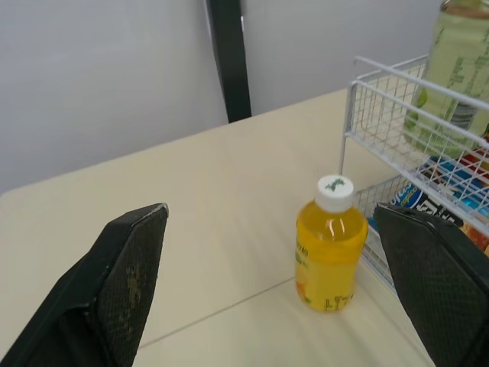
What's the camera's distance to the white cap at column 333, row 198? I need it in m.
Around 0.232 m.
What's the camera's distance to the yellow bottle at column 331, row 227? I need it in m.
Around 0.246 m.
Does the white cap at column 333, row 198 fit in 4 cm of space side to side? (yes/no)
Yes.
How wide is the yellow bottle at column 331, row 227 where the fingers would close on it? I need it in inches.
Around 2.1 in.
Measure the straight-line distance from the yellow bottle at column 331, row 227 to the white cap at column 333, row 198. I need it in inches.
Around 1.1 in.
